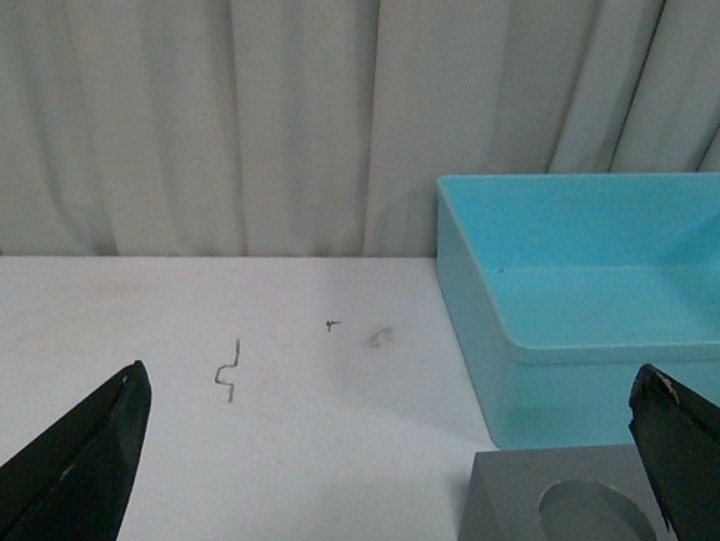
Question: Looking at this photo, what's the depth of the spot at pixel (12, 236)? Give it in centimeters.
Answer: 56.8

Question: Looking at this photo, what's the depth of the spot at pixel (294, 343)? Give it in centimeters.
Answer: 49.4

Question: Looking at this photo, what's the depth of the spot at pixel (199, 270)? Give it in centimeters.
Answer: 57.8

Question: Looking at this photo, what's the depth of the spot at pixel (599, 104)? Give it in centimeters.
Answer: 51.6

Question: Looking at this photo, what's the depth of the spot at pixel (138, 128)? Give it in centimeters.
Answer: 49.3

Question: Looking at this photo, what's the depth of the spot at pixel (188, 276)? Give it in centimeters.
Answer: 56.7

